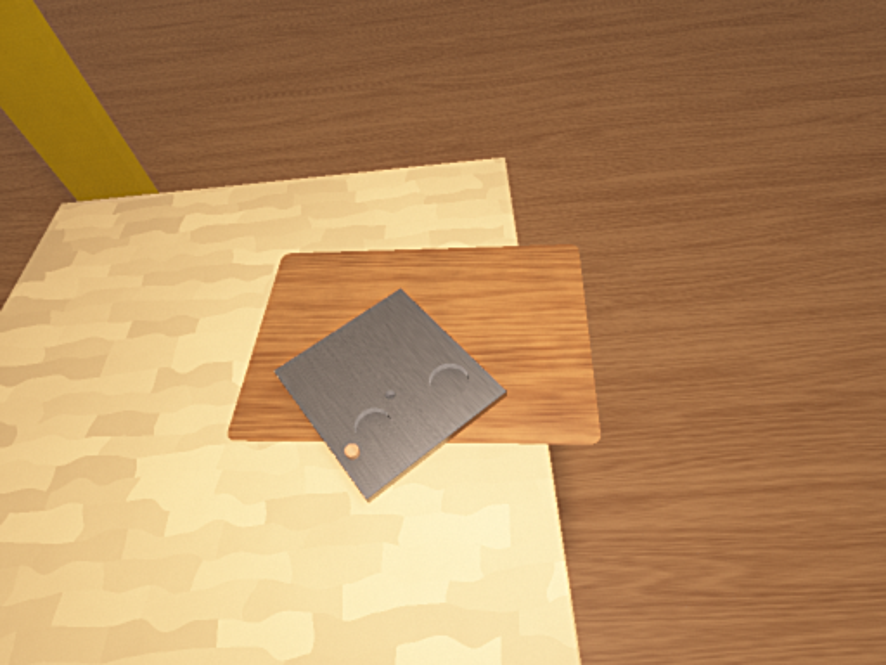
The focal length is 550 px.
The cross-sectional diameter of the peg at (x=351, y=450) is 14 millimetres.
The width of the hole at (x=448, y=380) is 44 millimetres.
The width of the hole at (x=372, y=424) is 39 millimetres.
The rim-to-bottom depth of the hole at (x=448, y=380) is 10 millimetres.
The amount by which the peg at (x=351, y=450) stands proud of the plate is 8 millimetres.
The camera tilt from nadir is 36 deg.
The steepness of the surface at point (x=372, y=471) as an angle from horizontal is 0 deg.
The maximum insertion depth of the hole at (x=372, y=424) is 10 millimetres.
